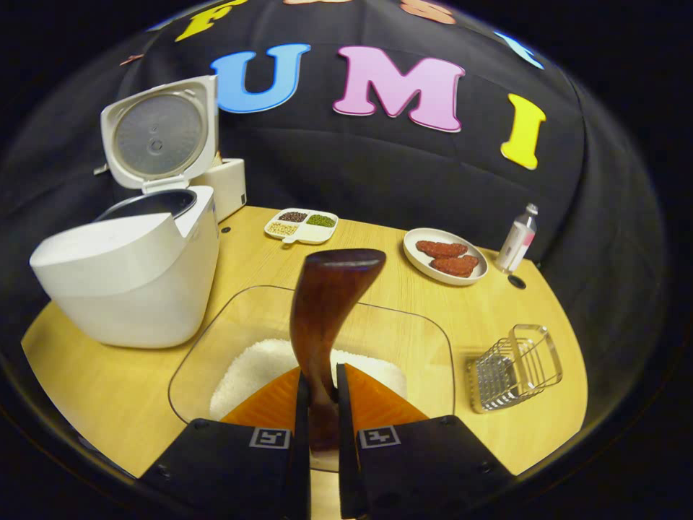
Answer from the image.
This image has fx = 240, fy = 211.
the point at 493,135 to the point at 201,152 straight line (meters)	0.729
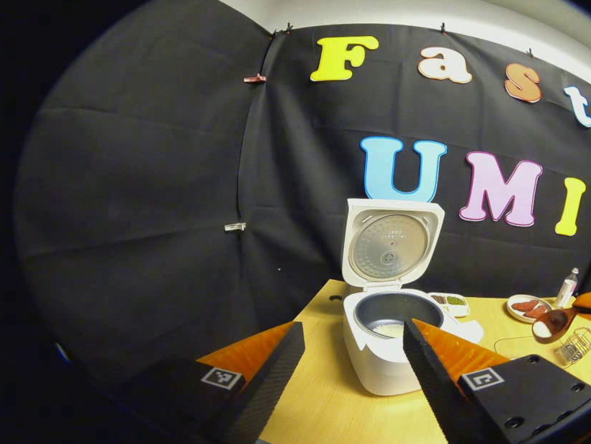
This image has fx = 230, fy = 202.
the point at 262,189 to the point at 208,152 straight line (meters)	0.299
